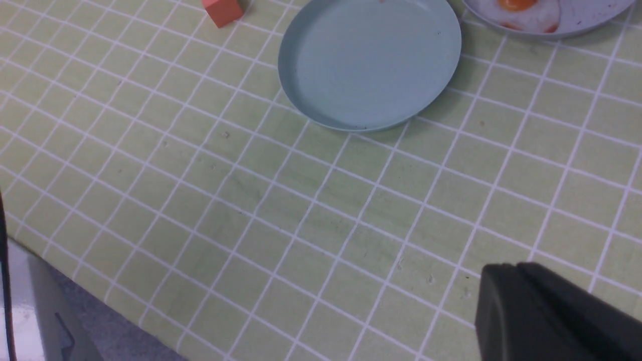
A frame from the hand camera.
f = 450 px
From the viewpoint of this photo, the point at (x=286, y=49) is 50 centimeters away.
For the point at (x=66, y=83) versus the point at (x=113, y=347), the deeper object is the point at (x=113, y=347).
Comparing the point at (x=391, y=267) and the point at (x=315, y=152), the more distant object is the point at (x=315, y=152).
